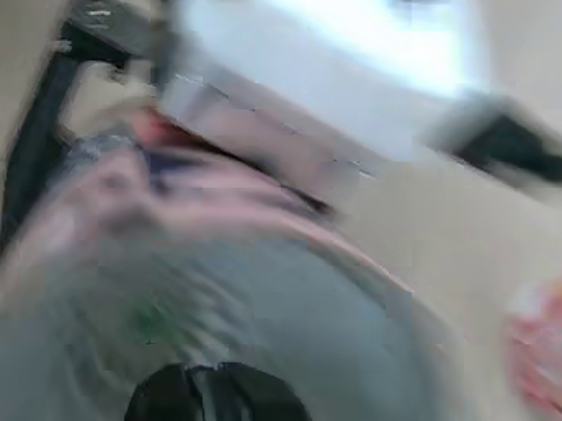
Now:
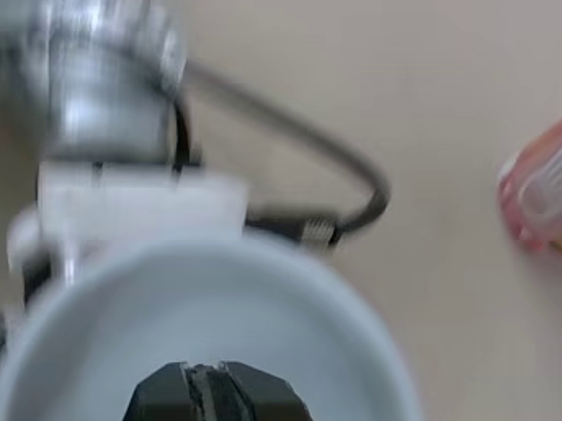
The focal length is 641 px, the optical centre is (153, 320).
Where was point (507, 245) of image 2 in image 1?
[505, 389]
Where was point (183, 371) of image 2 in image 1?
on the gripper
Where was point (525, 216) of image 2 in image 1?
[531, 365]
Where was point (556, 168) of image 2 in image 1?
out of view
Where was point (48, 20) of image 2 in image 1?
moved
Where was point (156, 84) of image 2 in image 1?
moved
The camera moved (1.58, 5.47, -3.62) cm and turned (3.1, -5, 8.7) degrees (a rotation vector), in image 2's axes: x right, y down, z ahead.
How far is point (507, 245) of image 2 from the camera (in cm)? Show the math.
Same point in image 1: (505, 389)
Lens distortion: small
With the camera's turn undone = (505, 389) rotated by (-3.1, 5, -8.7) degrees = (593, 367)
Disparity in y = 367 − 245 = 122 px
Pixels from centre = 367 − 320 = 47 px
Depth = (focal length × move down − pixels from centre × move ahead) ÷ disparity = (641 × 5.47 − 47 × (-3.62)) ÷ 122 = (3506.27 − (-170.14)) ÷ 122 = 3676.41 ÷ 122 = 30.1 cm
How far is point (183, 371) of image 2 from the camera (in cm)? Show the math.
Same point in image 1: it moves with the camera, so can't triangulate
Estimated depth ≈ 8.4 cm
